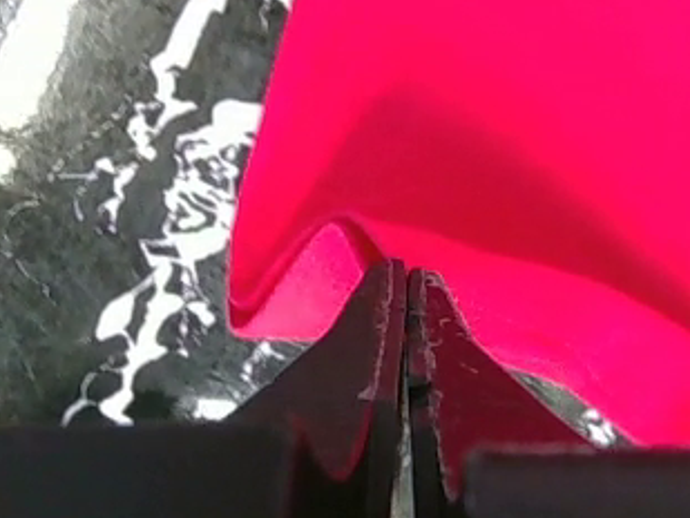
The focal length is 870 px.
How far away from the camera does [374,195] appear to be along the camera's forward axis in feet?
0.736

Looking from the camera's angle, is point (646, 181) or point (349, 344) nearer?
point (349, 344)

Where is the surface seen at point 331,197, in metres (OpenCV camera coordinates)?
(-0.003, -0.016, 0.224)

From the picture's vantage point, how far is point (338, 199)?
225 mm

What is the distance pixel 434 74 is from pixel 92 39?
81 millimetres

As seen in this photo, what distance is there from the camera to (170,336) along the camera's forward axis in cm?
24.8

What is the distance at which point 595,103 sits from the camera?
21.4cm

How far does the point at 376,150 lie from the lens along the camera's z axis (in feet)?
0.716

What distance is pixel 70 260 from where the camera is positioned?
0.235 m

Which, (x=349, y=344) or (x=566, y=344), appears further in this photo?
(x=566, y=344)

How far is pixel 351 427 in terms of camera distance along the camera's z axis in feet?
0.264

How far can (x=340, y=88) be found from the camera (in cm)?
21.0

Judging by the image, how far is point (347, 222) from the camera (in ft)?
0.743

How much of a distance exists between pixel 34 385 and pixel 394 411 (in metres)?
0.192

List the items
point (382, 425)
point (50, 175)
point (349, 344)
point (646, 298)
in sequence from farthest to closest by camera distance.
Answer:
1. point (646, 298)
2. point (50, 175)
3. point (349, 344)
4. point (382, 425)

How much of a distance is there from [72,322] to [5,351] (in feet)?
0.068

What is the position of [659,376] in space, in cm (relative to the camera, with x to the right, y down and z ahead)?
(9.4, 3.5, 25.6)

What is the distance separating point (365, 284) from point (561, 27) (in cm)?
10.6

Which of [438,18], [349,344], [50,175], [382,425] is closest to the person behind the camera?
[382,425]

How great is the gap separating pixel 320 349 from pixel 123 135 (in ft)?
0.433

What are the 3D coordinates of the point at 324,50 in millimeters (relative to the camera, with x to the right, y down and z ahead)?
(-5, -50, 206)

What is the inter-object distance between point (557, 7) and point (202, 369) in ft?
0.455

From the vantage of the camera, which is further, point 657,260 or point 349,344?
point 657,260
